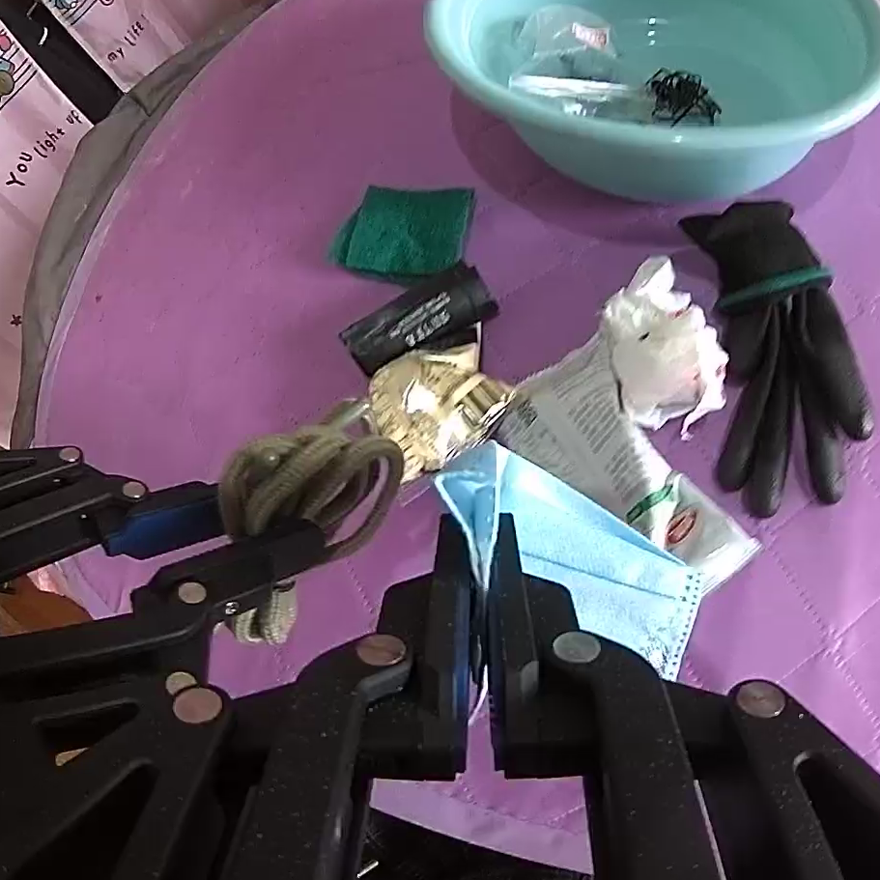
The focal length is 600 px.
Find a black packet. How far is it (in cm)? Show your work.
Position in the image: (455, 298)
Endpoints: (357, 362), (484, 285)
Size in pixels = sqrt((484 - 357)**2 + (362 - 285)**2) = 149 px
Physical size ~ 7.6 cm
Distance = focal length * physical size / size in pixels = 600 * 7.6 / 149 = 30.6 cm
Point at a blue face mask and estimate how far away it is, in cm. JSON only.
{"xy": [632, 594], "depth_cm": 16.5}
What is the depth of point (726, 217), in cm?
25.3
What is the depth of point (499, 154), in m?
0.363
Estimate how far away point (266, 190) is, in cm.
39.5
